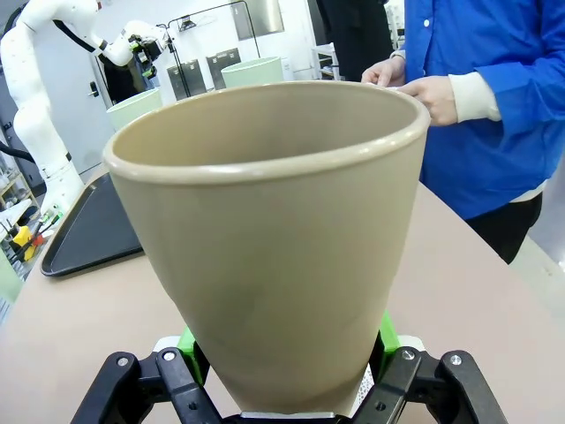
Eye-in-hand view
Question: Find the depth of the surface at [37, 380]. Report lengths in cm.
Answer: Roughly 23.1 centimetres from the viewpoint.

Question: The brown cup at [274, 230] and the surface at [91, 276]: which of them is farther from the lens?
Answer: Looks like the surface at [91, 276].

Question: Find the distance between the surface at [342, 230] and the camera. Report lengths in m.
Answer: Somewhere near 0.061 metres.

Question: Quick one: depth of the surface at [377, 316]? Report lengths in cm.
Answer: 9.0 centimetres, roughly.

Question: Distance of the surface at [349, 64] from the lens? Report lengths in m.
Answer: Around 2.173 metres.

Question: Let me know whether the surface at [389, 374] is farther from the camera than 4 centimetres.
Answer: Yes.

